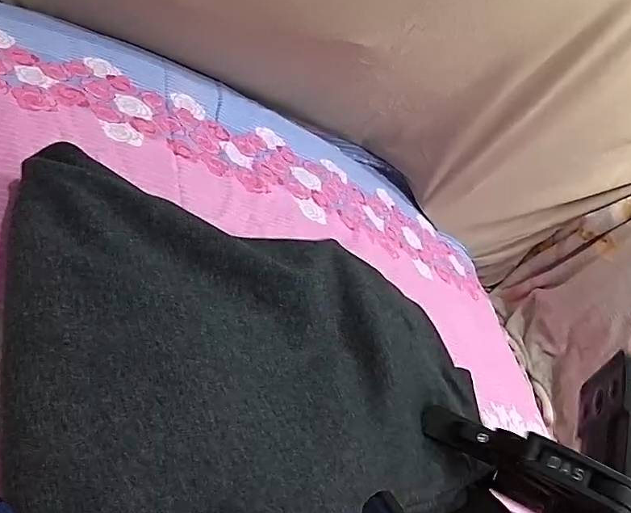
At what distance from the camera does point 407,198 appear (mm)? 737 mm.
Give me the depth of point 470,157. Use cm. 66.8 cm.
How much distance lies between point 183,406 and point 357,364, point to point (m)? 0.122 m.
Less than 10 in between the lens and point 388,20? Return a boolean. False
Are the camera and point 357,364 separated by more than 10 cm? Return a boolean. True
